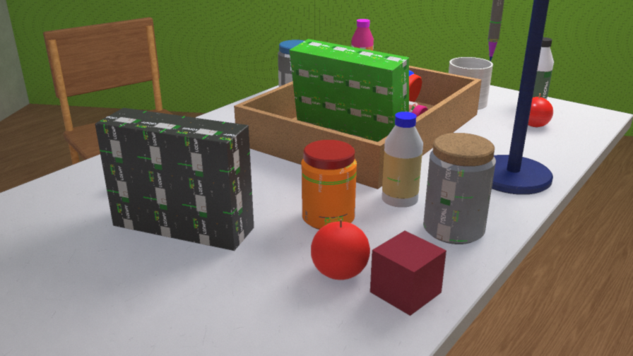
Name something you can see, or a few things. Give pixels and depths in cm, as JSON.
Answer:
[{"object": "box", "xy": [349, 88], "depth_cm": 104.5}, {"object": "block", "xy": [407, 272], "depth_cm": 66.7}, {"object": "jar", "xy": [458, 187], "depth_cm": 77.2}]

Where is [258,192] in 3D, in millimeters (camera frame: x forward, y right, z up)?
(948, -90, -23)

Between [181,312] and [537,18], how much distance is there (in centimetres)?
63.0

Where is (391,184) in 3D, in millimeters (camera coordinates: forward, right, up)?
(895, 111, -10)

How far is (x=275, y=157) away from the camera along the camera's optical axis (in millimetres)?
1061

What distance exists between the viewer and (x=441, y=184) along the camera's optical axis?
2.572ft

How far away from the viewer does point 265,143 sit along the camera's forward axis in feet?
3.497

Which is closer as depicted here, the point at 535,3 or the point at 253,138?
the point at 535,3

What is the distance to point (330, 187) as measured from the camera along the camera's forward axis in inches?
31.88

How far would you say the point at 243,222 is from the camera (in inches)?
32.07

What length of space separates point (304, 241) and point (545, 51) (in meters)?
0.701

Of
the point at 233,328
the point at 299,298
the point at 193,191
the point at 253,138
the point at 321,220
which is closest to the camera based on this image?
the point at 233,328

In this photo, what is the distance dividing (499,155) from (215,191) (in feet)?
1.709

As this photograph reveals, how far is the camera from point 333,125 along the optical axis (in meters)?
1.110

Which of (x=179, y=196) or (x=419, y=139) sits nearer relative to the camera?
(x=179, y=196)

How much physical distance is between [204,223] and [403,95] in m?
0.424

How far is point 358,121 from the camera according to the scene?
3.511 ft

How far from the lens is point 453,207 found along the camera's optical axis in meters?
0.787
